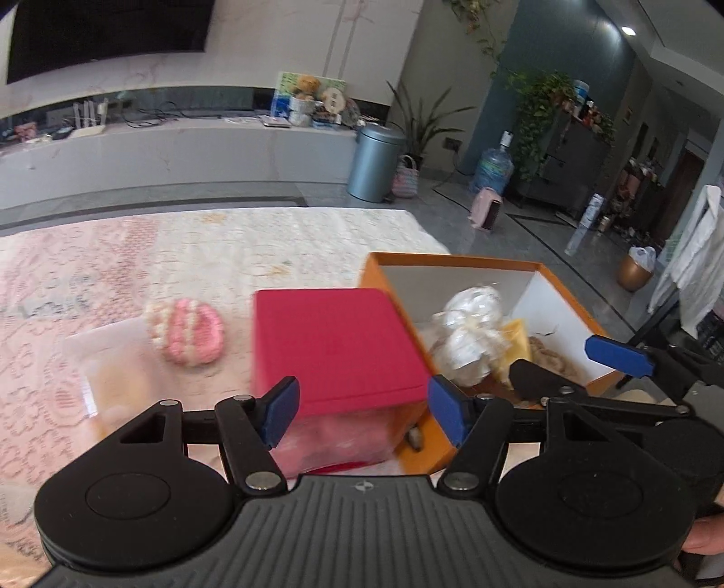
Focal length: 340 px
**camera to the spot at (560, 210) longer than camera to the spot at (333, 65)? (Y/N)**
Y.

**camera to the spot at (507, 331) longer than camera to the spot at (149, 438)? (Y/N)**
Y.

**camera to the spot at (630, 244) longer than camera to the spot at (478, 436)? (Y/N)**
Y.

**Tell me how far into the scene the spot at (191, 402) sits, measured from the camera.**
294 mm.

